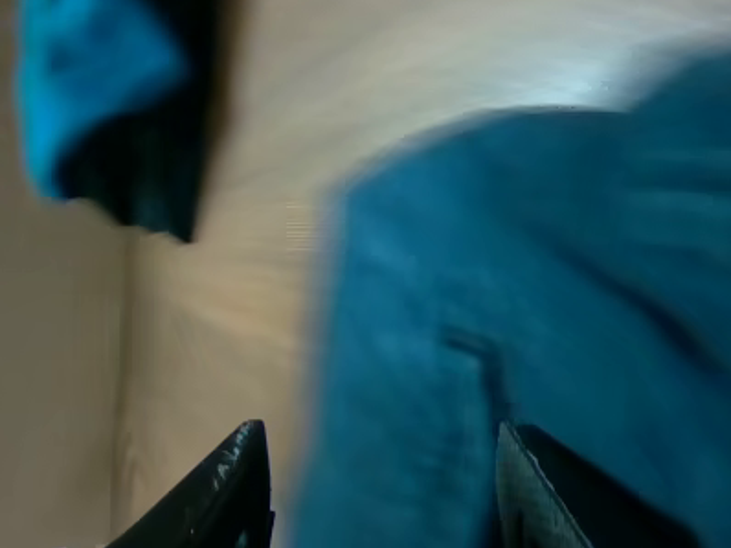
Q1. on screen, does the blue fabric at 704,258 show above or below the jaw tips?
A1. Above

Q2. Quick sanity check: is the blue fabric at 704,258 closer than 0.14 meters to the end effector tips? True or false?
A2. True

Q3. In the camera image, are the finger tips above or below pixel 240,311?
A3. Below

